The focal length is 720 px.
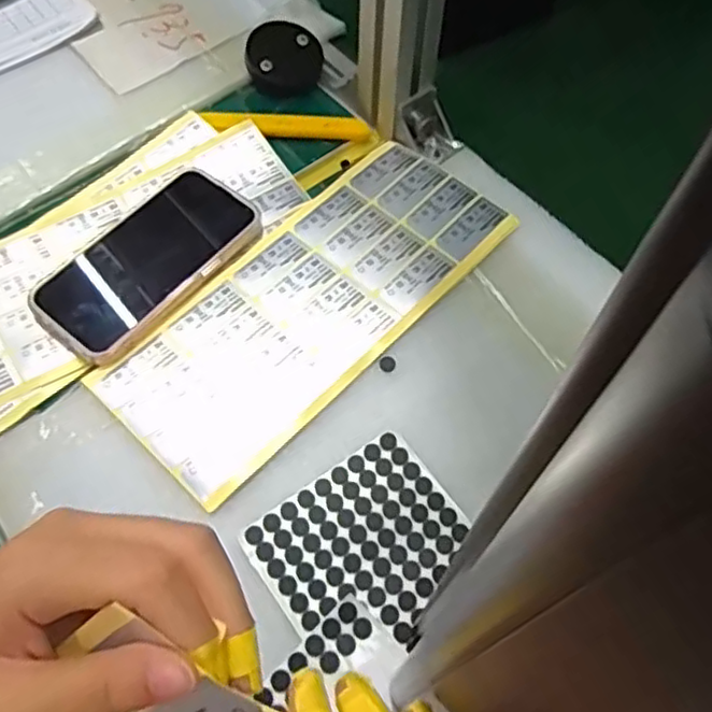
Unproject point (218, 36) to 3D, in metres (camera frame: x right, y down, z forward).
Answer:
(-0.111, -0.258, 0.578)

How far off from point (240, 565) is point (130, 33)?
0.443 m

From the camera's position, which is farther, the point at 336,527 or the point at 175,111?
the point at 175,111

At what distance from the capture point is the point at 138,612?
0.671 ft

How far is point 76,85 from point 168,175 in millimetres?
132

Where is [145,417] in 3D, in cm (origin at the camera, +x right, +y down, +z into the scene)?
(-12.3, 3.6, 42.1)

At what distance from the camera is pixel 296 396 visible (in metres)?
0.429

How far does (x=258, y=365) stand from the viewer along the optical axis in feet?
1.446

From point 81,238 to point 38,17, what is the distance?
0.785 ft

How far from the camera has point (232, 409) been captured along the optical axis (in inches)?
16.73

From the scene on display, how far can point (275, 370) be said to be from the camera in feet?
1.440

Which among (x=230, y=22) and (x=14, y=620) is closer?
(x=14, y=620)

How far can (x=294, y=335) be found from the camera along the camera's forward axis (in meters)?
0.450

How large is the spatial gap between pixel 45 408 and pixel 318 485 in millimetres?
172

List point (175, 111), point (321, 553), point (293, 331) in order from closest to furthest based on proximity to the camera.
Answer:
point (321, 553)
point (293, 331)
point (175, 111)

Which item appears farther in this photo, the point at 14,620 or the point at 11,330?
the point at 11,330

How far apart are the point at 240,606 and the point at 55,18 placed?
543 millimetres

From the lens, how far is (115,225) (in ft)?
1.621

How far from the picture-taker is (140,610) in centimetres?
20.4

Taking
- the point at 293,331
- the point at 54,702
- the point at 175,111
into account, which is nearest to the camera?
the point at 54,702

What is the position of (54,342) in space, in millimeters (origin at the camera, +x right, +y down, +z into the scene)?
(-190, -8, 452)

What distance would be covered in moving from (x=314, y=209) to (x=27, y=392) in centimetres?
22.1

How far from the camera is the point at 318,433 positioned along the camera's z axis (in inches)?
16.48
